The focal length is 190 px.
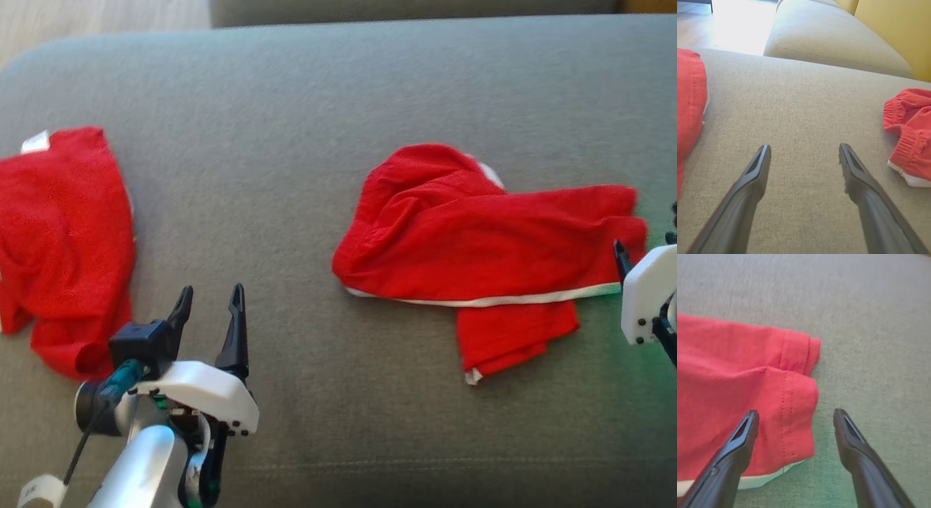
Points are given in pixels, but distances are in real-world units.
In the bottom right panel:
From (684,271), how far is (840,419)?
194 mm

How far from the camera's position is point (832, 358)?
15.9 cm

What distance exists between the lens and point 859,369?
0.16 metres

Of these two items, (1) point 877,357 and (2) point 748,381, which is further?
(1) point 877,357

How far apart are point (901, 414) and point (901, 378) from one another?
0.109 feet

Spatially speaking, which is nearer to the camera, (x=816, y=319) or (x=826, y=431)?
(x=826, y=431)

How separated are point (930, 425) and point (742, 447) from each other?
14.7cm

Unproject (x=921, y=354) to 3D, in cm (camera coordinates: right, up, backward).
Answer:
(11.0, 2.4, -18.3)

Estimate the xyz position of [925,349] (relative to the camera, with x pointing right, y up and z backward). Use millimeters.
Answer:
(115, 30, -188)

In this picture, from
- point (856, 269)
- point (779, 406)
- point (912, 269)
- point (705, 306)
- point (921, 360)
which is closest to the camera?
point (779, 406)

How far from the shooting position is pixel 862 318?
0.19m

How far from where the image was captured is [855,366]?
160mm

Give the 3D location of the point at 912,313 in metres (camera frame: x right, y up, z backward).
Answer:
(0.113, 0.071, -0.209)

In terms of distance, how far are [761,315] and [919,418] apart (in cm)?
15.6

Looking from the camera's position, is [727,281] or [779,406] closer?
[779,406]

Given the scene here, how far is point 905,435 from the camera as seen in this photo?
0.14 m

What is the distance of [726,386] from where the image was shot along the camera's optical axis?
10.5cm

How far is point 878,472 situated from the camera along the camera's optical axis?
68 mm

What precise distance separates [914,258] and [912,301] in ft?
0.37

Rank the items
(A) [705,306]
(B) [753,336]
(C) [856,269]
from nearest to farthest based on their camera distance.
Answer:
(B) [753,336] < (A) [705,306] < (C) [856,269]

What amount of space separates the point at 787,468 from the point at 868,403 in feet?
0.26

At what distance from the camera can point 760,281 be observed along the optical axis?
0.605 feet

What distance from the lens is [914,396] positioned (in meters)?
0.16
